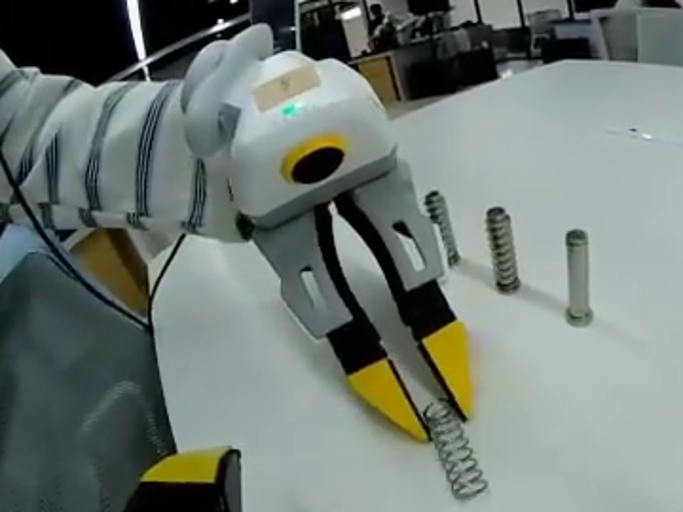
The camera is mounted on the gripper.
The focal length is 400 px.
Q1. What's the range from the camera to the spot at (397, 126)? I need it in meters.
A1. 0.747

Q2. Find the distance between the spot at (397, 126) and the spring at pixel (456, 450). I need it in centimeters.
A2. 67.5

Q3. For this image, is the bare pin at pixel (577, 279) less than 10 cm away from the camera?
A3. no

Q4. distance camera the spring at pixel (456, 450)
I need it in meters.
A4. 0.168

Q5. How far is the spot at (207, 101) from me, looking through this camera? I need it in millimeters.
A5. 151

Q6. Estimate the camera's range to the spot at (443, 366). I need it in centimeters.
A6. 18.0

